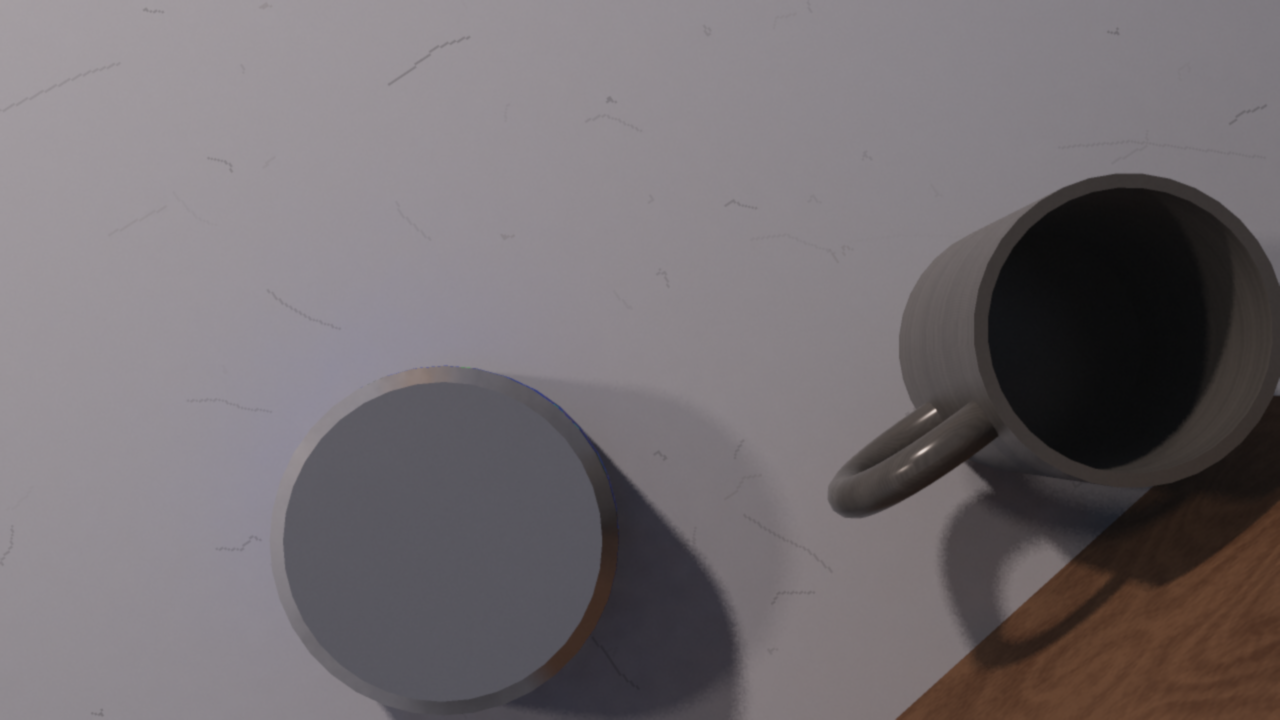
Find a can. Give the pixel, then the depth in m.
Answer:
(444,540), 0.407 m

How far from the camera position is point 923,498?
44.4 centimetres

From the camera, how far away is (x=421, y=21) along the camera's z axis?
446 millimetres

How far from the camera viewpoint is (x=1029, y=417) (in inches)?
17.37

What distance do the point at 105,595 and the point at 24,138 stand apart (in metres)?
0.122

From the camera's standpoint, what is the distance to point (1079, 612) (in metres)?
0.401

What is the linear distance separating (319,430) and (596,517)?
7.1 centimetres

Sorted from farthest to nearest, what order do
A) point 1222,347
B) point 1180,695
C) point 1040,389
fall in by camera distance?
point 1040,389 > point 1222,347 > point 1180,695

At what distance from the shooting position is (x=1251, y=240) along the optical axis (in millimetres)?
354

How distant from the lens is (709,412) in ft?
1.456

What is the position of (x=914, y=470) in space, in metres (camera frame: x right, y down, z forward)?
(0.059, 0.024, 0.364)

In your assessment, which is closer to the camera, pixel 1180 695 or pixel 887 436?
pixel 1180 695

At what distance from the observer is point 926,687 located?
1.452ft

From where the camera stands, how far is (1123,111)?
0.448 m

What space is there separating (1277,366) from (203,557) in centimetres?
26.8

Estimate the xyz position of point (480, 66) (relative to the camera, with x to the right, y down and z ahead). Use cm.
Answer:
(-4.2, -7.8, 44.6)

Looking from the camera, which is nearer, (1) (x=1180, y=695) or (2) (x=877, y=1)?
(1) (x=1180, y=695)

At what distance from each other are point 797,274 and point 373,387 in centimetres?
11.6
